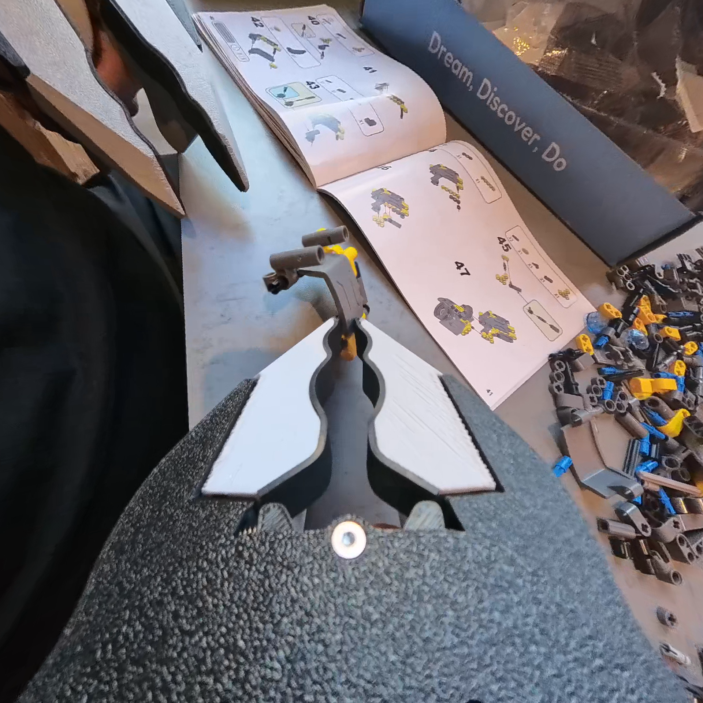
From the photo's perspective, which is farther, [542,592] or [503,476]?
[503,476]

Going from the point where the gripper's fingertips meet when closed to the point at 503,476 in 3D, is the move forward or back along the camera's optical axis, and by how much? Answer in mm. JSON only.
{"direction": "back", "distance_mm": 86}

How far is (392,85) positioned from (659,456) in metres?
0.312

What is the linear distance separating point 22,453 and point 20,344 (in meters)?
0.041

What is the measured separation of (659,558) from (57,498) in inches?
11.37

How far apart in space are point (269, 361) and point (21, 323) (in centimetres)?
9.7

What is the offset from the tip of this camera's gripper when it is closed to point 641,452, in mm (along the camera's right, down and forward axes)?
(176, 75, 26)

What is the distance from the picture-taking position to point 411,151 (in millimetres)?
230

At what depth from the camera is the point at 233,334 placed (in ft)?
0.518

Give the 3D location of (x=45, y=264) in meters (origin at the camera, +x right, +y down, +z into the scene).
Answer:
(-0.135, -0.038, 0.130)

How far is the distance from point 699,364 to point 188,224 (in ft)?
1.165

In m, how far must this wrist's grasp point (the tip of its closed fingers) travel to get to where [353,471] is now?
0.074

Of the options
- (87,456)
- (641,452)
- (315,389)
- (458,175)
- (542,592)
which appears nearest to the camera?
(542,592)

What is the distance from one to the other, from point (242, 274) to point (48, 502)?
0.430ft

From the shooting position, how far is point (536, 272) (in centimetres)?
21.6

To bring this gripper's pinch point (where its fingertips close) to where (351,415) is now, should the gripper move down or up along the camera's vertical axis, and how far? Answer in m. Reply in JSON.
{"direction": "down", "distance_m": 0.048}

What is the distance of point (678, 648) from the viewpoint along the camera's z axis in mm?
148

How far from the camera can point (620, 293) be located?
0.750 ft

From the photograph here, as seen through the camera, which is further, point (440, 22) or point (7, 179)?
point (440, 22)

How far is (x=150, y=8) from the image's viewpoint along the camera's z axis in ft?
0.449

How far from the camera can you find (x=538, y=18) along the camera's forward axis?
0.207m

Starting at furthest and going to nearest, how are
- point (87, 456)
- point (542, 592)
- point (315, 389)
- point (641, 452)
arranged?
point (641, 452)
point (87, 456)
point (315, 389)
point (542, 592)

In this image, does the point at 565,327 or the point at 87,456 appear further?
the point at 565,327

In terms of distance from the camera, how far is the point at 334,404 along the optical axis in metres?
0.156

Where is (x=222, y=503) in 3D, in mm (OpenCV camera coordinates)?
(-27, 31, 61)

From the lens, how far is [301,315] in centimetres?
16.9

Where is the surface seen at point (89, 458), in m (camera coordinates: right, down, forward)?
(-0.115, 0.047, 0.129)
